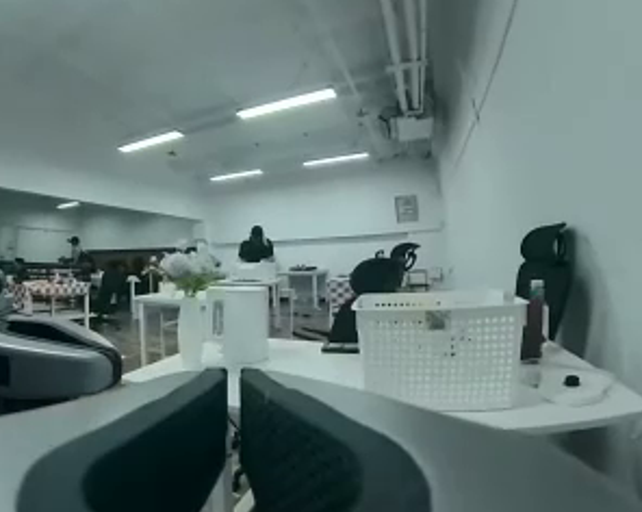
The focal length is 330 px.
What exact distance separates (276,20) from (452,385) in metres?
3.878

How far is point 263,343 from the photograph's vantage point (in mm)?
1050

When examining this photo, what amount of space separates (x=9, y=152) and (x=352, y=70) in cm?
534.3

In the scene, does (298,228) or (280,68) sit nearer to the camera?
(280,68)

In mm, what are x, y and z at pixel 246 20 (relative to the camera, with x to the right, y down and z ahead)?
(-719, -2646, 3063)

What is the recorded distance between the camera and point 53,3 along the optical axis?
6.531 ft

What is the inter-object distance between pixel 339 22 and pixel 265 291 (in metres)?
3.636

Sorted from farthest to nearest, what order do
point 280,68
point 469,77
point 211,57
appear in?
point 280,68, point 211,57, point 469,77

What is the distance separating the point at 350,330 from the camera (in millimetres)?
1318

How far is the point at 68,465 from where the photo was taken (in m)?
0.045

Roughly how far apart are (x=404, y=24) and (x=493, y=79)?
0.969m

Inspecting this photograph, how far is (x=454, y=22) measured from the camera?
248.3cm

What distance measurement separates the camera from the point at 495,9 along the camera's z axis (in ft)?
5.049

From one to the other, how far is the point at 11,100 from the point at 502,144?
20.230 feet

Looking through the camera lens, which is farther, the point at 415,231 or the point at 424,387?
the point at 415,231

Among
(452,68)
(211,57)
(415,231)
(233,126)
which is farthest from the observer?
(415,231)

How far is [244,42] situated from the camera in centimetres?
343.8

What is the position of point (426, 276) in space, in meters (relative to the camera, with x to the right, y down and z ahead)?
(2.048, 0.416, 6.587)

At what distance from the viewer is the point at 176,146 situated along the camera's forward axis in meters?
5.517

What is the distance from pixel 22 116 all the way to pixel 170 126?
2608mm

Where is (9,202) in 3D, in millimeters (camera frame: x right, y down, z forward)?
(-5057, -737, 3797)

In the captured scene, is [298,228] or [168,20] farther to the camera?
[298,228]

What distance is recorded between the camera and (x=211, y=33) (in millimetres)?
3174
